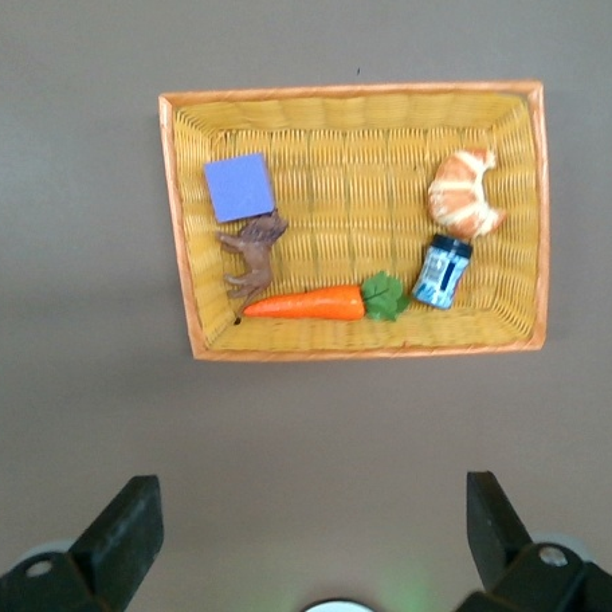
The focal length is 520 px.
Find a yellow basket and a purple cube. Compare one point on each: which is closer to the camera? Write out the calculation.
Yellow basket: pixel (354, 155), depth ≈ 59.2 cm
Purple cube: pixel (238, 181), depth ≈ 53.2 cm
Compare the depths: 53.2 < 59.2
Closer: purple cube
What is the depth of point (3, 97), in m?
0.58
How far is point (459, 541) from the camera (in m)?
0.68
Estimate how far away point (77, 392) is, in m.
0.64
